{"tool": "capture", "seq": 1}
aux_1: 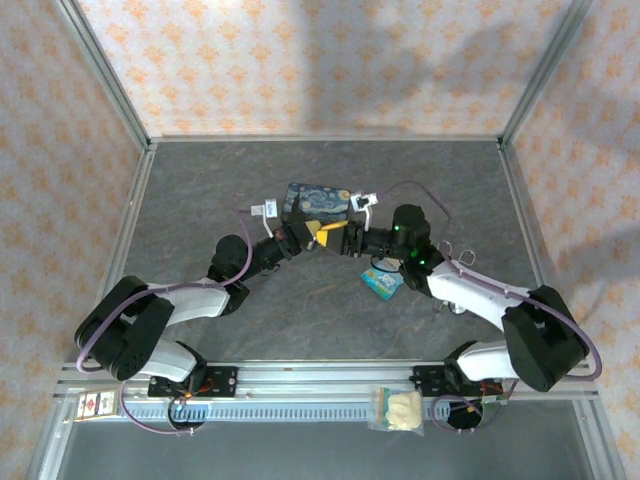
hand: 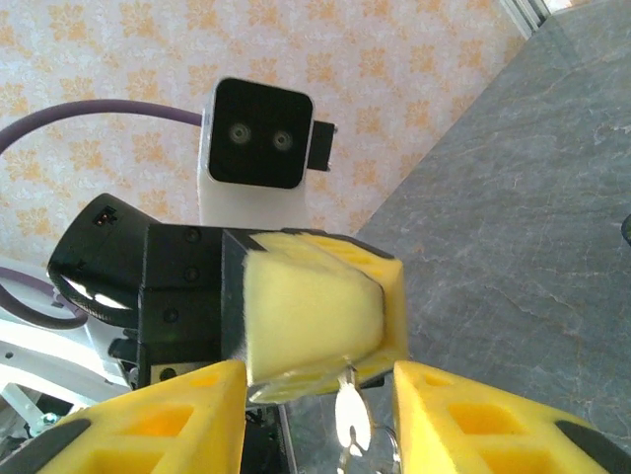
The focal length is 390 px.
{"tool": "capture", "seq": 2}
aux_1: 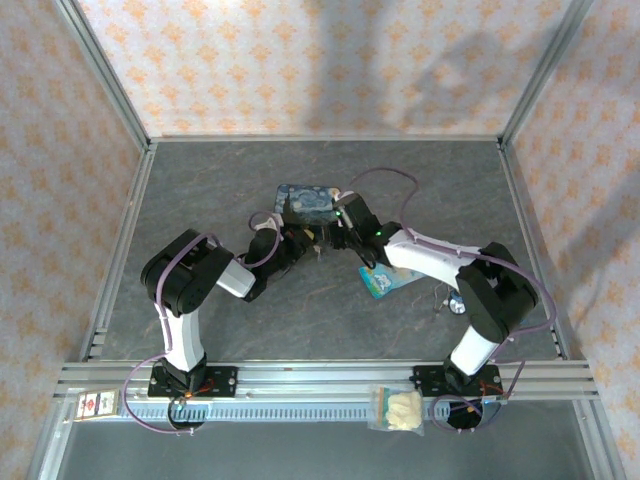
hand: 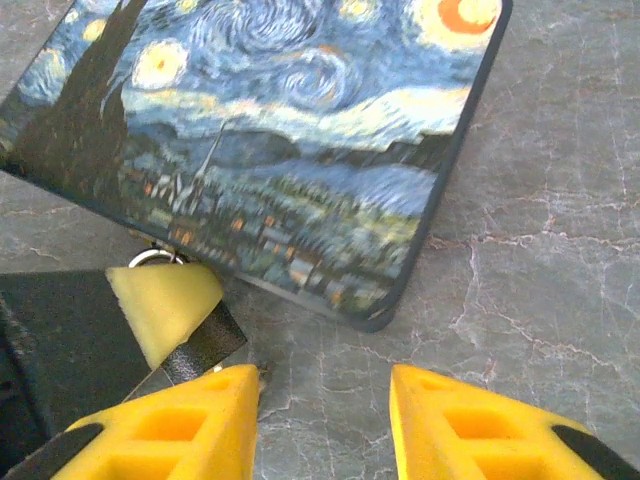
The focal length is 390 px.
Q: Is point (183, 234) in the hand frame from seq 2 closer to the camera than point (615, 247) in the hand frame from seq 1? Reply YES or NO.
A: YES.
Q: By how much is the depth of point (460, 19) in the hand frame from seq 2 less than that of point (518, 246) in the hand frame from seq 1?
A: 251 millimetres.
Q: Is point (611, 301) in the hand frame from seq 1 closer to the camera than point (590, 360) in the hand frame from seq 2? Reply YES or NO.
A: NO.
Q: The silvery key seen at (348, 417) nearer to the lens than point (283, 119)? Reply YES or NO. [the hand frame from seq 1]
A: YES.
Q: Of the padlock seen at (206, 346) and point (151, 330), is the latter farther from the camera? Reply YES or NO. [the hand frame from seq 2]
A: NO.
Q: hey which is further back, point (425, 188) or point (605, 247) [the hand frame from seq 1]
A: Point (425, 188).
